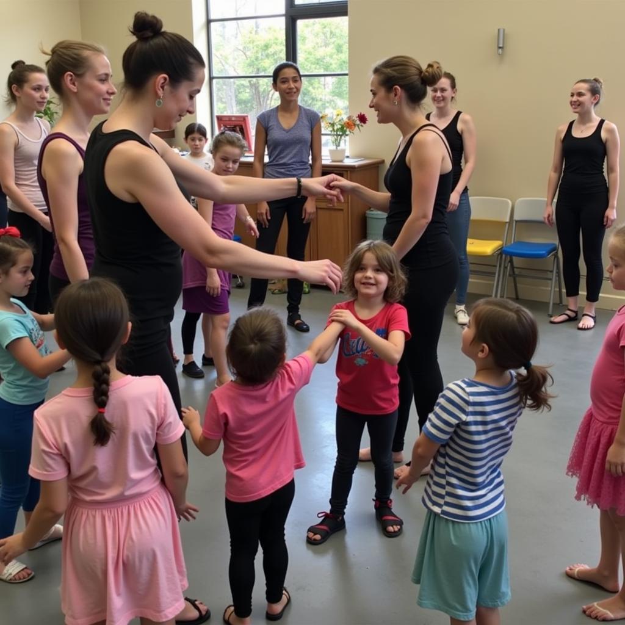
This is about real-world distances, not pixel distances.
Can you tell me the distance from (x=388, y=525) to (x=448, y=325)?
253cm

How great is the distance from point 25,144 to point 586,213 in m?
3.48

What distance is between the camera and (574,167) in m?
4.53

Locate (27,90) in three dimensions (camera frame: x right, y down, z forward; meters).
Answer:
(-1.43, -1.12, 3.40)

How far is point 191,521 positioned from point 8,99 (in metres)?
2.46

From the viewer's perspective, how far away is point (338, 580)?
6.91 ft

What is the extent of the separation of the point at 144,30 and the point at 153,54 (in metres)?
0.08

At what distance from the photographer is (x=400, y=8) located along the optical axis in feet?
17.1

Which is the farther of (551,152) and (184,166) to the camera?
(551,152)

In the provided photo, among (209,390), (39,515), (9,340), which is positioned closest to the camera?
(39,515)

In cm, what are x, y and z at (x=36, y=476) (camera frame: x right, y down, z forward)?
(-57, 34, 140)

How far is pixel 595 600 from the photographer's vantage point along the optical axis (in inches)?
79.0

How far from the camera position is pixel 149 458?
1.51 metres

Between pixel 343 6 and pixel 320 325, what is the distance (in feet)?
9.66

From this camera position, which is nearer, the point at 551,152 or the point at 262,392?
the point at 262,392

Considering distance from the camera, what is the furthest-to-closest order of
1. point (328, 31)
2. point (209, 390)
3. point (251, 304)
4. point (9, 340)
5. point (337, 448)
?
1. point (328, 31)
2. point (251, 304)
3. point (209, 390)
4. point (337, 448)
5. point (9, 340)

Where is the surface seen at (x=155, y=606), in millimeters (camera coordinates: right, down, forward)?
(-358, 674, 1544)

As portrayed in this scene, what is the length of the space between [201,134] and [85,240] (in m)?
1.76

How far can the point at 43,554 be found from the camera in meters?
2.27

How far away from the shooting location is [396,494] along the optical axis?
2.59 metres

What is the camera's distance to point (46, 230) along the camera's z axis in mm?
3574

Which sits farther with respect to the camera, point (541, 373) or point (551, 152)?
point (551, 152)

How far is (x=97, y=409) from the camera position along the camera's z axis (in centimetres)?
141
